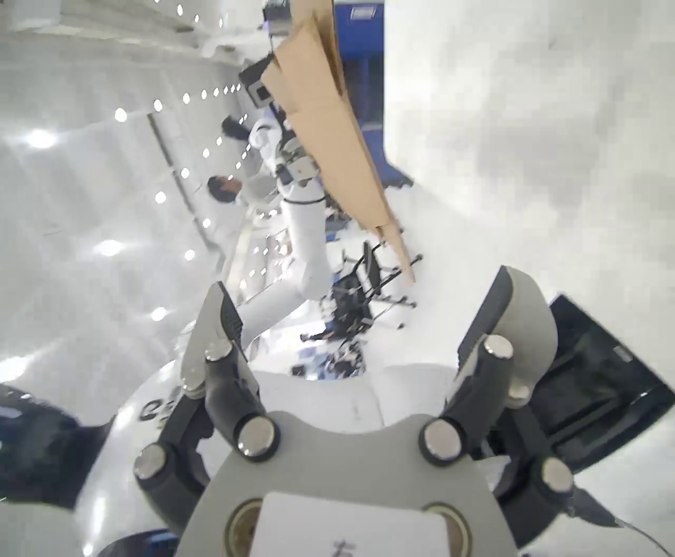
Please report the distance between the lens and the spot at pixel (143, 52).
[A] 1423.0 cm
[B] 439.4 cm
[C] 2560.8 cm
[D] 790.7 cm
B
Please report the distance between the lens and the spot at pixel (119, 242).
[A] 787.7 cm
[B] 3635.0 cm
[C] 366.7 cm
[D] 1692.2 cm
C
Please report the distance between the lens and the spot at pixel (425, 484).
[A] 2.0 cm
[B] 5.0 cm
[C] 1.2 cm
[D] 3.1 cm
B
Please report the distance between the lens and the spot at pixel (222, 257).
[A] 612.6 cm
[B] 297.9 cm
A
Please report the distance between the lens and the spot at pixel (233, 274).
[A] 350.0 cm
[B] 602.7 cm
B
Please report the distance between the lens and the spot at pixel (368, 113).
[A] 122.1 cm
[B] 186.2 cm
A
